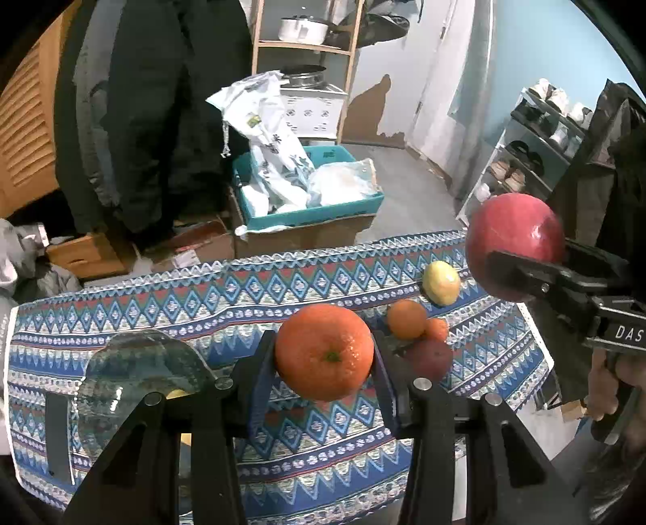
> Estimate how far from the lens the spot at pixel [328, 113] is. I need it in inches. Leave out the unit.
25.5
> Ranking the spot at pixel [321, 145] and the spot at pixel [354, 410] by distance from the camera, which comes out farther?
spot at pixel [321, 145]
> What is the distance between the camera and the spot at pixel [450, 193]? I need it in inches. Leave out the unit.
56.7
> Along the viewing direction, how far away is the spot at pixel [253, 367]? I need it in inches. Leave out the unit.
3.3
